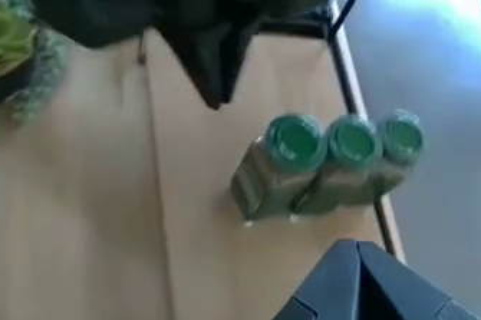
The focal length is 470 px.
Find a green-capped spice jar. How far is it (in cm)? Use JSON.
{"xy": [286, 154], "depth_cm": 31.5}
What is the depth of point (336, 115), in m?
0.480
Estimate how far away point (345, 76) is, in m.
0.544
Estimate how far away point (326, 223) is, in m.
0.423
